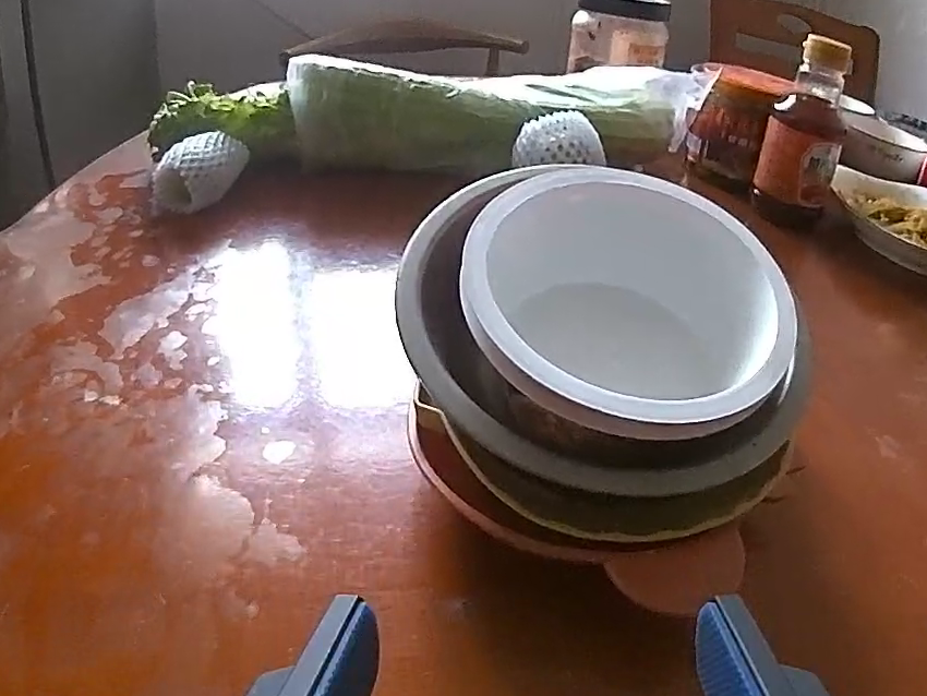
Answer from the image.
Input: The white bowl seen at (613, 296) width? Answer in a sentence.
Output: It measures about 106 mm.
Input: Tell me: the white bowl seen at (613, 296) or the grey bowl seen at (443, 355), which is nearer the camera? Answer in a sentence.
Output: That would be the grey bowl.
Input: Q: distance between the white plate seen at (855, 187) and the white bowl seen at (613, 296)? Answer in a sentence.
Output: The distance is about 405 mm.
